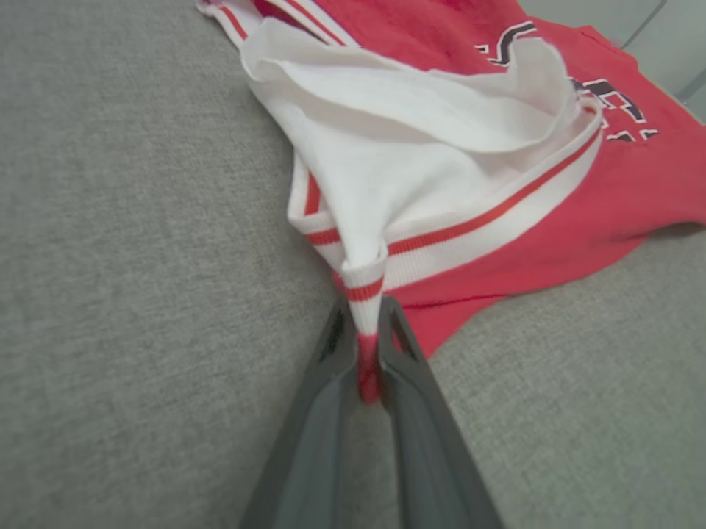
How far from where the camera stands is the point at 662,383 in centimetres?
13.6

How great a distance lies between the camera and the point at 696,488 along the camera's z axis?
0.382 ft

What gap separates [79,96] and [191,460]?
113 millimetres

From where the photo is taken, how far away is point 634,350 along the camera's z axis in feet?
0.455

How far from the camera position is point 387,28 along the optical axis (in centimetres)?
19.1

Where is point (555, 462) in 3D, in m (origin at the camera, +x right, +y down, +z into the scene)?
(0.062, 0.060, 0.101)

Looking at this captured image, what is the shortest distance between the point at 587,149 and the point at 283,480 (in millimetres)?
166

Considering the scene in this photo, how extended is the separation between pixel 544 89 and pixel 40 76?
17.6 centimetres

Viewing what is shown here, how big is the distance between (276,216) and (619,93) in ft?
0.895

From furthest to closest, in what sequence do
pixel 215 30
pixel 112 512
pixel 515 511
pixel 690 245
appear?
1. pixel 690 245
2. pixel 215 30
3. pixel 515 511
4. pixel 112 512

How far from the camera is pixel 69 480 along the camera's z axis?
0.065 metres

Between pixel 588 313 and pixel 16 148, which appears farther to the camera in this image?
pixel 588 313

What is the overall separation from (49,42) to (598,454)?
23.1cm

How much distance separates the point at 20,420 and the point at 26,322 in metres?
0.020

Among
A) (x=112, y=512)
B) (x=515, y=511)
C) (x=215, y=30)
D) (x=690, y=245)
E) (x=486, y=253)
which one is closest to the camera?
(x=112, y=512)

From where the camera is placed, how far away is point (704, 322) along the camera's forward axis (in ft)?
0.553

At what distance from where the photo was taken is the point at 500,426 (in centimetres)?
10.0

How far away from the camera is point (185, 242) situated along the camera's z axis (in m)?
0.097

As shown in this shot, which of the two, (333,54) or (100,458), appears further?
(333,54)

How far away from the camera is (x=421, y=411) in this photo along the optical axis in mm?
65

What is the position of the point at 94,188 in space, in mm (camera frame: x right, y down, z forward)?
(-68, -20, 98)

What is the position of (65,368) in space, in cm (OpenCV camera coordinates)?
(-5.8, 2.1, 7.4)
